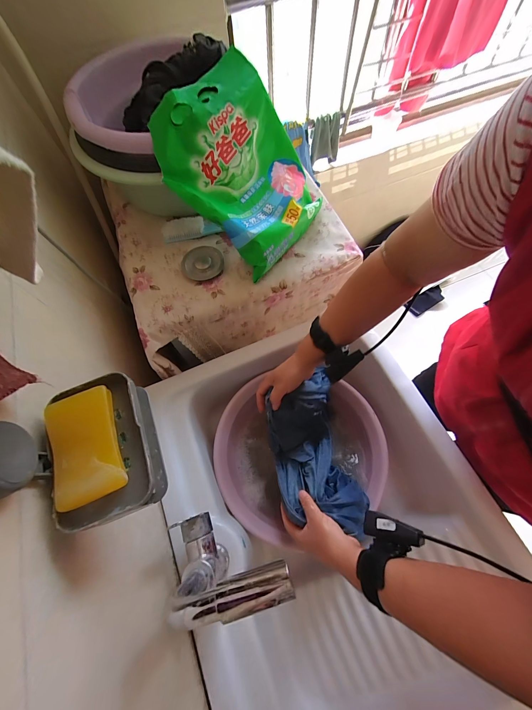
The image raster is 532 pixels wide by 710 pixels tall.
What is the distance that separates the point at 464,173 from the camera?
240mm

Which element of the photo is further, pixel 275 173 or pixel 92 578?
pixel 275 173

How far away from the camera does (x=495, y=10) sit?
778 mm

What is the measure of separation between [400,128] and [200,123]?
1014 millimetres

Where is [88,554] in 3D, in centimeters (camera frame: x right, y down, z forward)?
(-18.3, 20.5, 28.1)

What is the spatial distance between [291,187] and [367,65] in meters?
0.664

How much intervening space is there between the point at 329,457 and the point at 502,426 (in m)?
0.273

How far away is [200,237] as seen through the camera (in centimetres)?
56.9

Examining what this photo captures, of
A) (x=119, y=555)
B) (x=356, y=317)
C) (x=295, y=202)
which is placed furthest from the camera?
(x=295, y=202)

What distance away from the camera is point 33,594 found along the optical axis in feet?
0.690

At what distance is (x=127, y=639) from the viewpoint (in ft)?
0.927

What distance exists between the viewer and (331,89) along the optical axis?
33.59 inches

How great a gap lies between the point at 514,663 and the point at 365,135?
1.403m

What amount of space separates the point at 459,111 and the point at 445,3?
0.509 metres

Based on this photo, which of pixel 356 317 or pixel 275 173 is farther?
pixel 275 173

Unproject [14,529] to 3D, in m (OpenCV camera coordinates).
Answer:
(-0.201, 0.139, 0.218)

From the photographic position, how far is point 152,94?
0.501 m

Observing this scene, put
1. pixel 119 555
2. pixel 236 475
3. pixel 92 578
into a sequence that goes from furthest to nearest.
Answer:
pixel 236 475 > pixel 119 555 > pixel 92 578

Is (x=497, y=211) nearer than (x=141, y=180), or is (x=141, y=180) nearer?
(x=497, y=211)

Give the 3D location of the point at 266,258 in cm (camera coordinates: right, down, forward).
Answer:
(0.1, -17.2, 48.6)

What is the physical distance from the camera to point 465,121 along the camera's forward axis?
1165 millimetres

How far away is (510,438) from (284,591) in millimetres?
353

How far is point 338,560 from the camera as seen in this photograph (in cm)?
36.8
